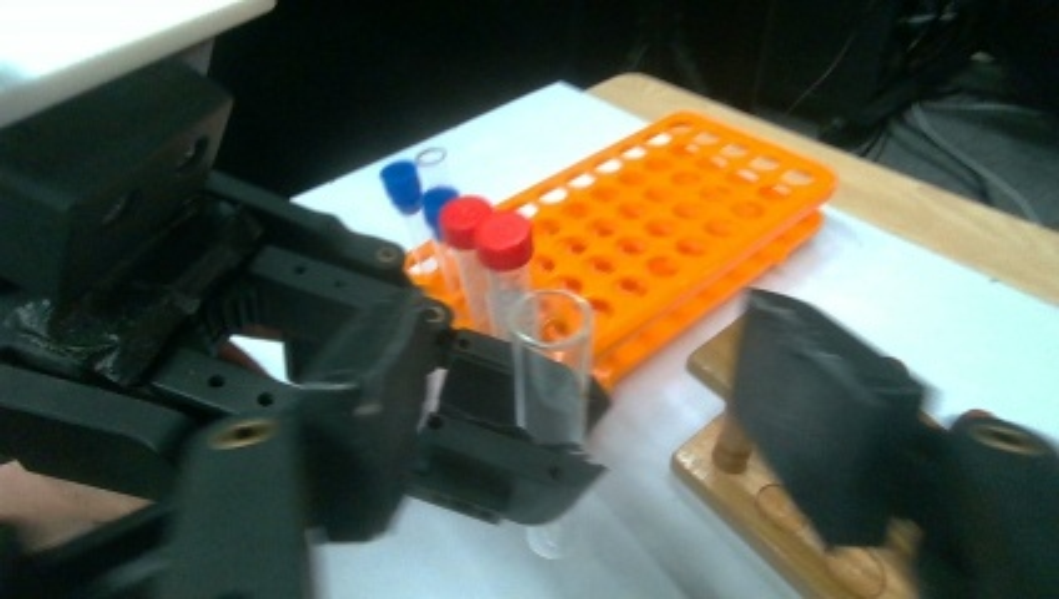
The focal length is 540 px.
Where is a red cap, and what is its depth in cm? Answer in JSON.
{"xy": [505, 230], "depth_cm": 18.5}
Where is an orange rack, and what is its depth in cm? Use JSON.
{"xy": [675, 215], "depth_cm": 30.1}
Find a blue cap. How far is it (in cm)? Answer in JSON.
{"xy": [398, 173], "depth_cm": 23.0}
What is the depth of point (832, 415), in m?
0.074
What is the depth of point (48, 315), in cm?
10.2
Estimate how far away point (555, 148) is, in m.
0.461
